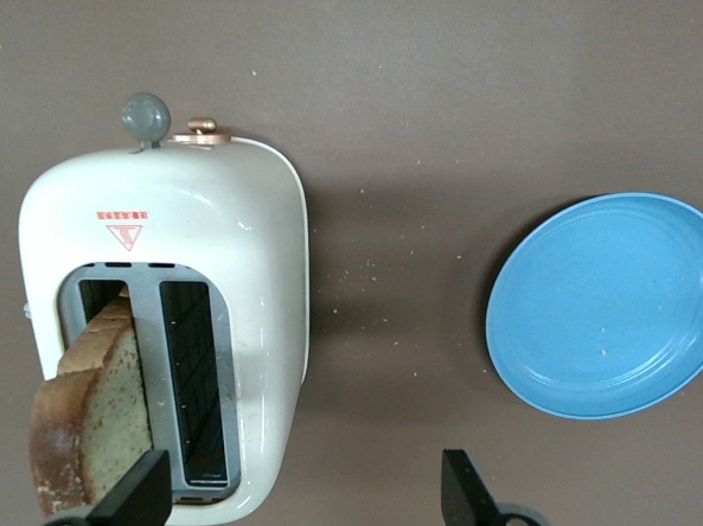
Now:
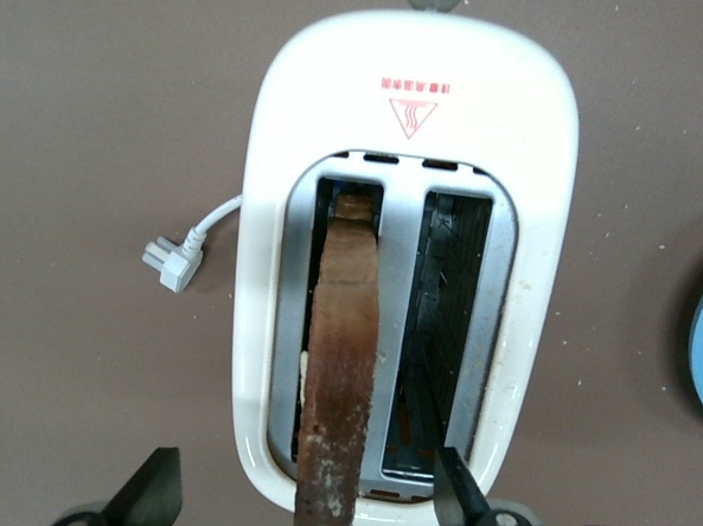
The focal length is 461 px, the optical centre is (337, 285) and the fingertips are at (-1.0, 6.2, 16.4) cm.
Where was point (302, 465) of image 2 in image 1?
[42, 506]
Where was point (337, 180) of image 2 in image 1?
[96, 280]
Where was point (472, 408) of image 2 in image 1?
[235, 431]
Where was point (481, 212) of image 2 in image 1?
[205, 292]
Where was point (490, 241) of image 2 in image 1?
[213, 313]
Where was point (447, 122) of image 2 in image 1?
[154, 237]
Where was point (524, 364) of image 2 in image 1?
[260, 396]
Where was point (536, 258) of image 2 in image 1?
[244, 324]
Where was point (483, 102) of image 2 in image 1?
[174, 221]
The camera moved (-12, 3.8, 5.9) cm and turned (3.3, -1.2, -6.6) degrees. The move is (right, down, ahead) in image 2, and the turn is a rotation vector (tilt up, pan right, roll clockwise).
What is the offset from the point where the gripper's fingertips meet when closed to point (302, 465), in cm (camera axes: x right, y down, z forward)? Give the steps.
In image 1: (42, 506)
Lens distortion: small
Without the rotation = (42, 506) rotated by (-3.3, 1.2, 6.6) degrees = (22, 500)
Disparity in x = 22 − 302 = -280 px
Pixels from centre = 22 − 337 = -315 px
Depth = (focal length × move right − pixels from centre × move ahead) / disparity = (461 × (-12) − (-315) × 5.9) / (-280) = (-5532 − (-1858.5)) / (-280) = -3673.5 / (-280) = 13.1 cm
Right of the camera = (x − centre x) × depth / focal length = (302 − 337) × 13.1 / 461 = -1.0 cm
Down from the camera = (y − centre y) × depth / focal length = (465 − 285) × 13.1 / 461 = 5.1 cm
From the fingertips = (right, down, depth) − fingertips = (-1.0, 5.1, 13.1) − (-1.0, 6.2, 16.4) = (0.0, -1.1, -3.3) cm
Between the fingers? maybe
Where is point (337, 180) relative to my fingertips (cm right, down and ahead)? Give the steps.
In image 1: (96, 280)
Lens distortion: small
Without the rotation = (96, 280) rotated by (-3.3, 1.2, 6.6) degrees = (109, 280)
Disparity in x = 109 − 337 = -228 px
Pixels from centre = 109 − 337 = -228 px
Depth = (focal length × move right − pixels from centre × move ahead) / disparity = (461 × (-12) − (-228) × 5.9) / (-228) = (-5532 − (-1345.2)) / (-228) = -4186.8 / (-228) = 18.4 cm
Right of the camera = (x − centre x) × depth / focal length = (337 − 337) × 18.4 / 461 = 0.0 cm
Down from the camera = (y − centre y) × depth / focal length = (180 − 285) × 18.4 / 461 = -4.2 cm
From the fingertips = (right, down, depth) − fingertips = (0.0, -4.2, 18.4) − (-1.0, 6.2, 16.4) = (1.0, -10.4, 2.0) cm
Between the fingers? no
